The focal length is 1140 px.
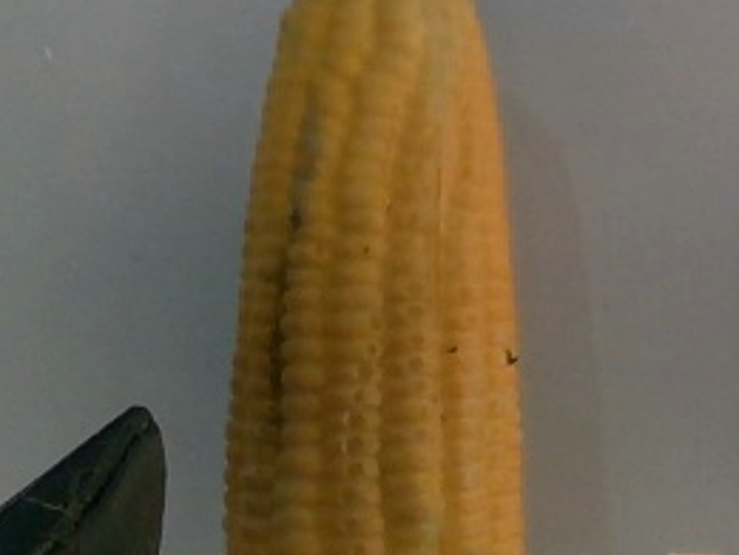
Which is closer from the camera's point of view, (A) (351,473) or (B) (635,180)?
(A) (351,473)

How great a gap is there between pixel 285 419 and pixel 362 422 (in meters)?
0.01

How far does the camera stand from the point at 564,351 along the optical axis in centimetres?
22.3

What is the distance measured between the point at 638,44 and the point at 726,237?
44 millimetres

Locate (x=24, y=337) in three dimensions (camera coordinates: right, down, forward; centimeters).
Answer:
(-6.9, 1.2, 24.1)

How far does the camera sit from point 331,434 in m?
0.17

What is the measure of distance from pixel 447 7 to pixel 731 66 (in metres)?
0.07

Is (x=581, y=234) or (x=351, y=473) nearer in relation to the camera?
(x=351, y=473)

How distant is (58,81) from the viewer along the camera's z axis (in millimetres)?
245

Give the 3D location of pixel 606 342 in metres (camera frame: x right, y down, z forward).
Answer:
(0.047, 0.013, 0.222)

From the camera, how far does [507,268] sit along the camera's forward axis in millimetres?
194

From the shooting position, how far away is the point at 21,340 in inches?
9.50

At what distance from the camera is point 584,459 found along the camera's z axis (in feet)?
0.72

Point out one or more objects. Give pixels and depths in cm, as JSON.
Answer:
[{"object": "corn", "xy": [370, 476], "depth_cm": 17.3}]

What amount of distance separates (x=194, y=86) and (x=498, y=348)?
94mm

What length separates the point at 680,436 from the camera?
219 mm

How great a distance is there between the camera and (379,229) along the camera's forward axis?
0.18 meters

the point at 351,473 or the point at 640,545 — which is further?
the point at 640,545
